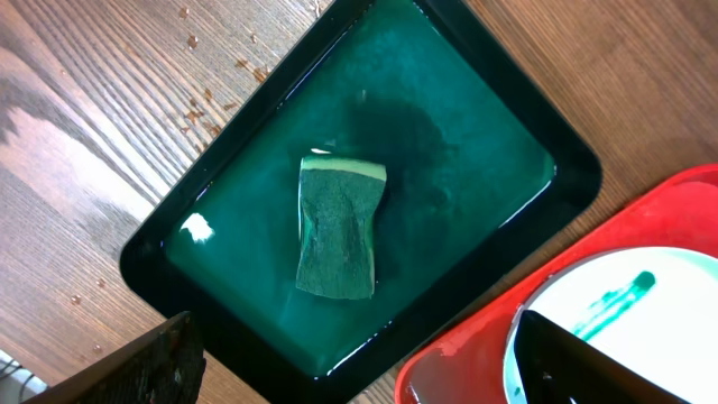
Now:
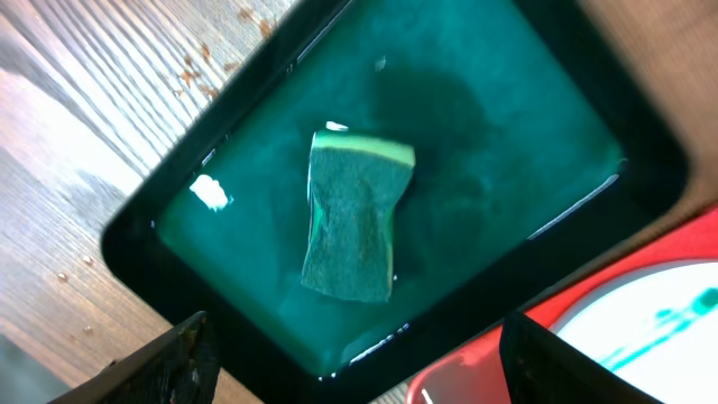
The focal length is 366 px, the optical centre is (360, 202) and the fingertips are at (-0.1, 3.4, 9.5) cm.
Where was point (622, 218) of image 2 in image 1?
[558, 214]
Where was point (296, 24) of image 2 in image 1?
[284, 71]
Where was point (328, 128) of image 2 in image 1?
[313, 153]
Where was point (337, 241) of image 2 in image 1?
[325, 248]
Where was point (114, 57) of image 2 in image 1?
[130, 103]
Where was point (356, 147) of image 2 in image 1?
[337, 168]
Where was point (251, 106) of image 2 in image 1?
[248, 138]
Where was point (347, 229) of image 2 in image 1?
[333, 237]
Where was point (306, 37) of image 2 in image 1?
[293, 81]
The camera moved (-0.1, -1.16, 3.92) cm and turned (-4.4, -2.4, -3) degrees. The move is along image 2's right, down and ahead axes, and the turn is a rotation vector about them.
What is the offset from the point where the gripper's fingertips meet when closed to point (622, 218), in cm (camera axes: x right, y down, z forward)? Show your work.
In image 1: (558, 214)
Lens distortion: small
With the camera's turn undone = (558, 214) rotated by (4.4, 2.4, 3) degrees = (578, 197)
Disparity in x = 578 − 622 = -44 px
Pixels from centre = 578 − 360 = 218 px
Depth = (focal length × move right − pixels from centre × move ahead) ÷ disparity = (366 × (-0.1) − 218 × 3.92) ÷ (-44) = (-36.6 − 854.56) ÷ (-44) = -891.16 ÷ (-44) = 20.3 cm
Right of the camera ≈ 14.8 cm
Down from the camera ≈ 0.9 cm
Offset = (right, down, depth) − fingertips = (14.8, 0.9, 20.3) − (-0.1, 3.4, 9.5) = (14.9, -2.5, 10.8) cm
Between the fingers? no
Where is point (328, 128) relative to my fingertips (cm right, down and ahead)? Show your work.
In image 1: (313, 153)
Lens distortion: small
With the camera's turn undone = (313, 153) rotated by (4.4, 2.4, 3) degrees = (331, 122)
Disparity in y = 122 − 128 = -6 px, too small to triangulate
Depth by eye ≈ 21.1 cm
Right of the camera = (x − centre x) × depth ÷ focal length = (328 − 360) × 21.1 ÷ 366 = -1.8 cm
Down from the camera = (y − centre y) × depth ÷ focal length = (128 − 202) × 21.1 ÷ 366 = -4.3 cm
Offset = (right, down, depth) − fingertips = (-1.8, -4.3, 21.1) − (-0.1, 3.4, 9.5) = (-1.7, -7.7, 11.6) cm
Between the fingers? no
